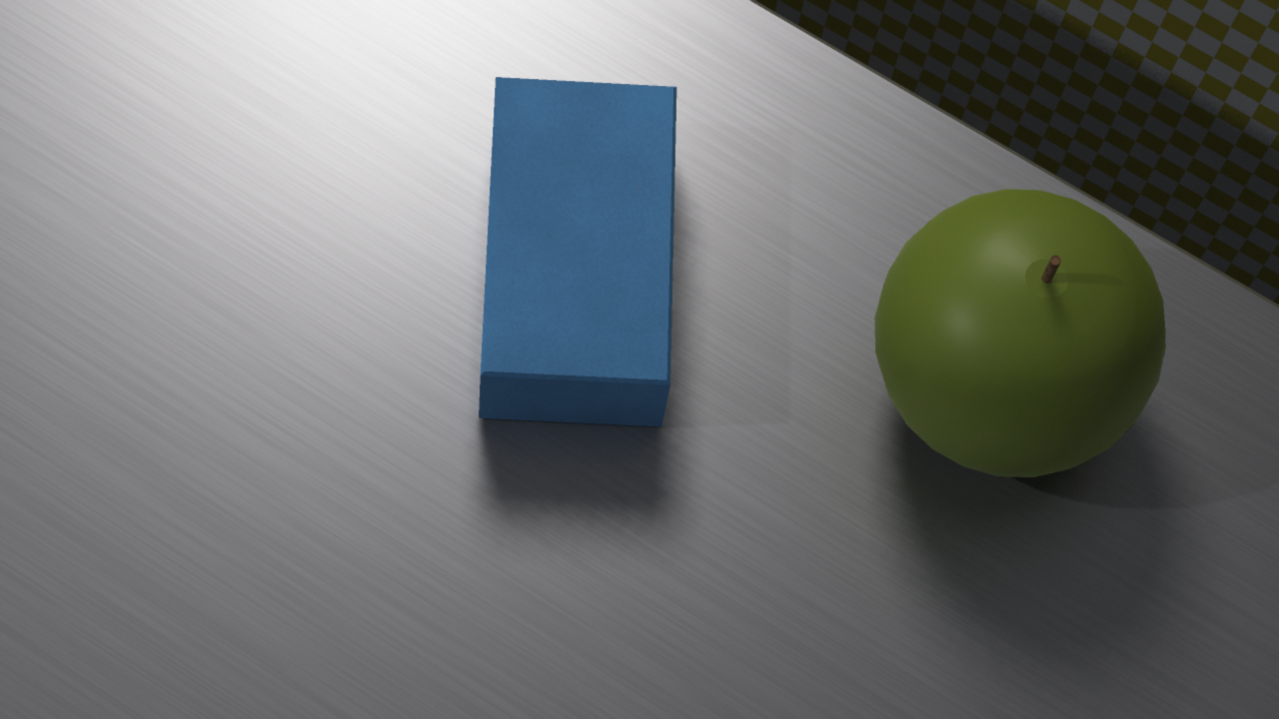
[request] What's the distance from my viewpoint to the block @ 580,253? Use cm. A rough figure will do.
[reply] 66
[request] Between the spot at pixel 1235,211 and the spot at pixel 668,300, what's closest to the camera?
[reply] spot at pixel 668,300
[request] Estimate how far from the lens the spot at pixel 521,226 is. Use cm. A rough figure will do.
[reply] 66
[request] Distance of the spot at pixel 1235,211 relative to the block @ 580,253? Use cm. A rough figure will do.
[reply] 60
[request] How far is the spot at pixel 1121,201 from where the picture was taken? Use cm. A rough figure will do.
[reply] 124
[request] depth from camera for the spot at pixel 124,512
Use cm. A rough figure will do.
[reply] 66
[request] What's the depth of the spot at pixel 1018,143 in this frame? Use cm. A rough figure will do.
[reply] 125
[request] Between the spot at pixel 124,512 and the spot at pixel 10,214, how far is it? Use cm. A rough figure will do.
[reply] 9
